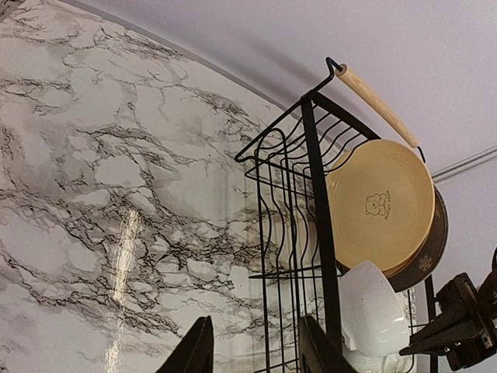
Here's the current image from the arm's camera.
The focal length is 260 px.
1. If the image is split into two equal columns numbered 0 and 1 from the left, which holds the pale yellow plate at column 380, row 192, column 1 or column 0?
column 1
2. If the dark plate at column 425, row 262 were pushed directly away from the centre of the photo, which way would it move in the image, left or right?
right
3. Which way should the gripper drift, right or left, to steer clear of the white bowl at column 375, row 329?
left
